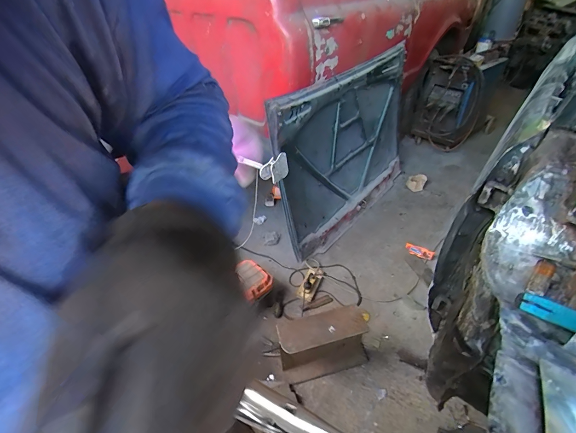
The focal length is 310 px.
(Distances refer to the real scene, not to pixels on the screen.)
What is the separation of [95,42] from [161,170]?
9.7cm

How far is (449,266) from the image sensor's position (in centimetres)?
77.8

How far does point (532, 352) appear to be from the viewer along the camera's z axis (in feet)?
1.077

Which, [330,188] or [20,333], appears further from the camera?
[330,188]

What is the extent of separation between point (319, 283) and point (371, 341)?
1.245 feet

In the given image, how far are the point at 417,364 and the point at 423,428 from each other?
0.756 feet

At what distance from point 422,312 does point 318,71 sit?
1.236m

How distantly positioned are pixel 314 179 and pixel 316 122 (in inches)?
11.09

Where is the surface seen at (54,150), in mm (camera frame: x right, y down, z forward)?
(-138, -39, 183)

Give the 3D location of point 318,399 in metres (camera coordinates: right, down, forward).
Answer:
(0.118, 0.715, 1.218)

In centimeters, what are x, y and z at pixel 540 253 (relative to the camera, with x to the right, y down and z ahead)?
(41.8, 6.0, 51.4)

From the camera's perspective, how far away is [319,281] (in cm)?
162.8

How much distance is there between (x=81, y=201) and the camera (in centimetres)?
20.8

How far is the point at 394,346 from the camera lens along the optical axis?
135.5cm

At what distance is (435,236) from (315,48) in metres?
1.445

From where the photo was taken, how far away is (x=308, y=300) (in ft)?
5.086

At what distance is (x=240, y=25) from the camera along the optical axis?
4.240 feet

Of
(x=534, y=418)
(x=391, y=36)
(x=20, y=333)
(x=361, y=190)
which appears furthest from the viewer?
(x=361, y=190)

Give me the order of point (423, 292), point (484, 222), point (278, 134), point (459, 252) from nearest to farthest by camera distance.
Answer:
1. point (484, 222)
2. point (459, 252)
3. point (278, 134)
4. point (423, 292)

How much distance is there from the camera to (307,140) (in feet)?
4.925

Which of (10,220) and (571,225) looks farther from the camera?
(571,225)

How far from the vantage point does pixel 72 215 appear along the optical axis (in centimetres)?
20.1

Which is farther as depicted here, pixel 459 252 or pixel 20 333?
pixel 459 252
